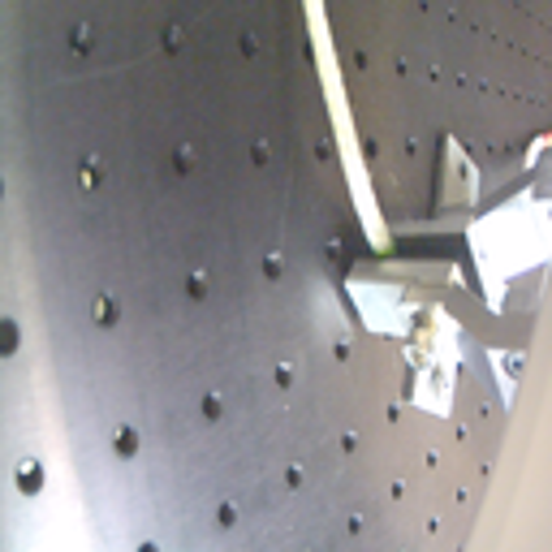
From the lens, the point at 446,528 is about 184 millimeters away.
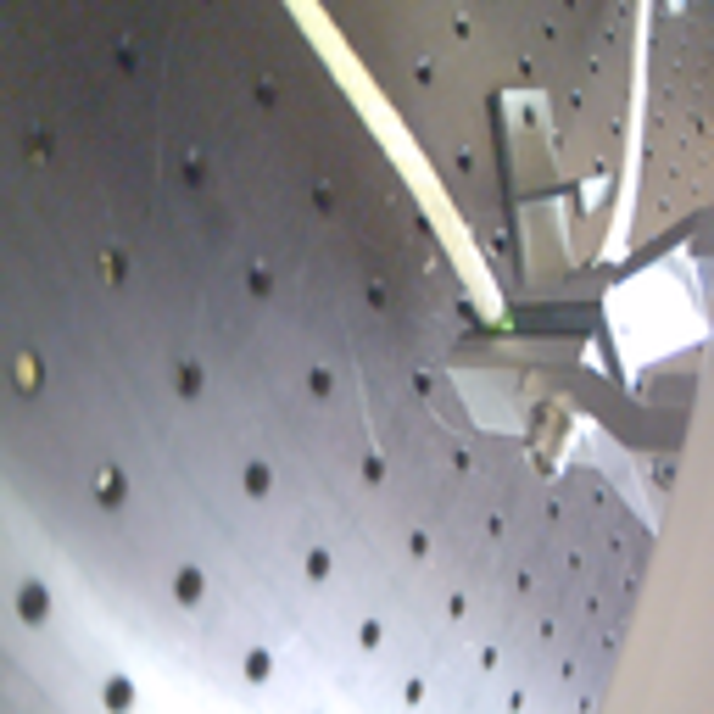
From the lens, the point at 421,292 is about 164 millimeters away.
